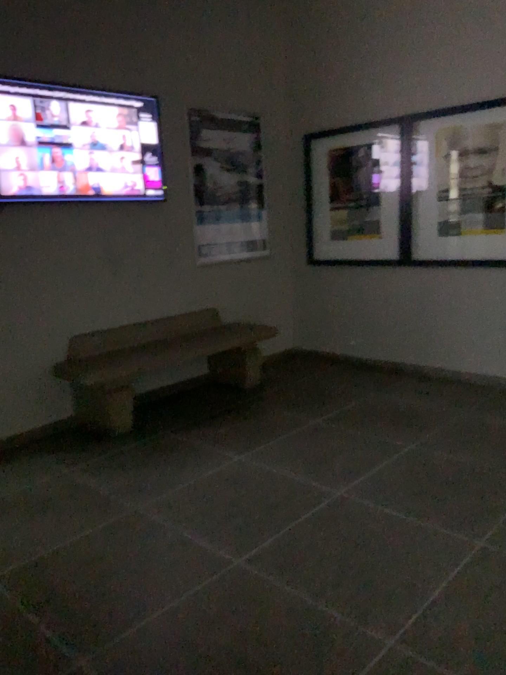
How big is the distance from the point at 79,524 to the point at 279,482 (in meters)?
0.97

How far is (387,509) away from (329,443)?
31.3 inches

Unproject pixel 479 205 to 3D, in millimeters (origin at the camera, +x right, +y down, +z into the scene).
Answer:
(1615, -882, 4016)

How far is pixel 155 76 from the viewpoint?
4098 millimetres

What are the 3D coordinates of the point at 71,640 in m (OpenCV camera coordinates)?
(-0.59, 1.01, 1.84)

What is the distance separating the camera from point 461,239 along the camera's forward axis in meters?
4.16

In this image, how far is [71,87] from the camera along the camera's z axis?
3.60 meters

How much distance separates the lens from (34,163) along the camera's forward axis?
345 cm

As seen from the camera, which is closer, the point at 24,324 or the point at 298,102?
the point at 24,324

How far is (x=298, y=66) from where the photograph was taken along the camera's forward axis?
4762 mm

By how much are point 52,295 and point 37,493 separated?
134cm

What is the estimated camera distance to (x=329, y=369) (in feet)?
15.7

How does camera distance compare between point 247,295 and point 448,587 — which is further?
point 247,295

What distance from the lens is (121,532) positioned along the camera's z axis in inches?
97.3

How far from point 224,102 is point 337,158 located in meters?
1.04

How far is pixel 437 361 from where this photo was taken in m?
4.45

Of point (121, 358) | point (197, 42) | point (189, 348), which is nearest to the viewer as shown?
point (121, 358)

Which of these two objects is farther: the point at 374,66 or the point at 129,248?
the point at 374,66

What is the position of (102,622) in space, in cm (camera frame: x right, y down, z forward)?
(-50, 99, 192)

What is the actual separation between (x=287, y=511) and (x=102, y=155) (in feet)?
8.59

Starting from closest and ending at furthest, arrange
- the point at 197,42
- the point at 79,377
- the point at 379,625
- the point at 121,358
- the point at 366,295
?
the point at 379,625, the point at 79,377, the point at 121,358, the point at 197,42, the point at 366,295

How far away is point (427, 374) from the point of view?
450 cm

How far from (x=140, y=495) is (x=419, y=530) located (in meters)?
1.33
